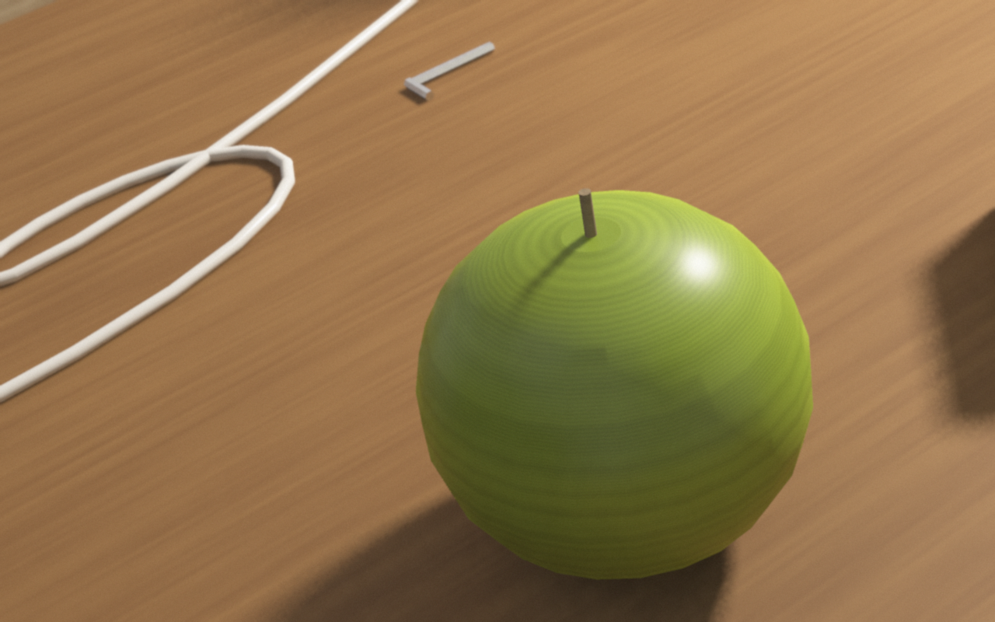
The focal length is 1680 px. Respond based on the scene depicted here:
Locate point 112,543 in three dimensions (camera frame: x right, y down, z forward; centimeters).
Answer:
(-9.2, 5.6, 40.3)

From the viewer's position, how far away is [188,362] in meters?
0.458

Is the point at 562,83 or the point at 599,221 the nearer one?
the point at 599,221

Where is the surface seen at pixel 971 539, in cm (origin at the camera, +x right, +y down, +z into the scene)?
(10.2, 4.9, 36.1)

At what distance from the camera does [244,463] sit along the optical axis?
0.420m

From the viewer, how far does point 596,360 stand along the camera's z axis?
32.0 centimetres

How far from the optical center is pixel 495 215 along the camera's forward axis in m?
0.492

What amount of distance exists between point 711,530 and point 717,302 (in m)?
0.046

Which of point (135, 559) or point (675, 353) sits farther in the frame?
point (135, 559)

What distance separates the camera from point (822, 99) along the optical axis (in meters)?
0.515

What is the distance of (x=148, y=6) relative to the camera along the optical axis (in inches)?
25.52

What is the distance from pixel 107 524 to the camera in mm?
409

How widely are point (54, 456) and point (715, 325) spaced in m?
0.193

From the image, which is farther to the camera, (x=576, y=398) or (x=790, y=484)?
(x=790, y=484)

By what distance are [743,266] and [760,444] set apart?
36mm

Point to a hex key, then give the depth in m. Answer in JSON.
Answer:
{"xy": [445, 69], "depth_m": 0.565}

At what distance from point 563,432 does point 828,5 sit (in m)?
0.289

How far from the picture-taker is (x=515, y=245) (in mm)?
343
